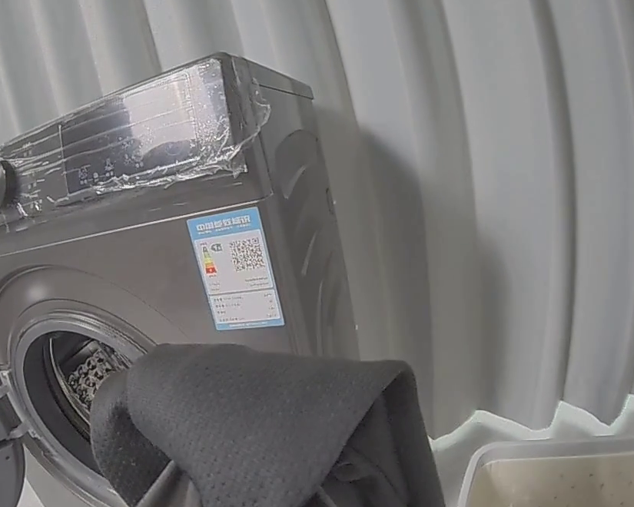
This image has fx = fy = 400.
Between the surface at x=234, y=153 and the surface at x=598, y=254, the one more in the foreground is the surface at x=234, y=153.
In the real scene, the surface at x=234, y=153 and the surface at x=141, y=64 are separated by 72.1 centimeters, point to point.
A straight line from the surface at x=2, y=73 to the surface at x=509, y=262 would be 139.0 centimeters long.
